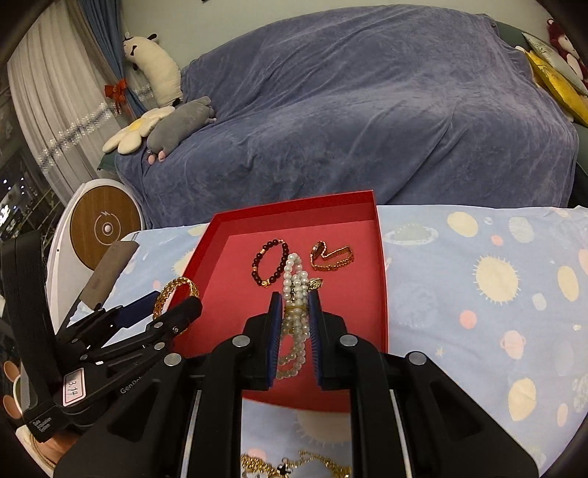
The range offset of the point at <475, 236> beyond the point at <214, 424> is 7.4 inches.
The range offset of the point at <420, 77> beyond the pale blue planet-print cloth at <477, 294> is 19.1 inches.
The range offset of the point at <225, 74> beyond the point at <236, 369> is 39.7 inches.
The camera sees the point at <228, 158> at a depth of 31.2 inches.
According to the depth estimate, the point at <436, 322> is 7.1 inches from the camera.
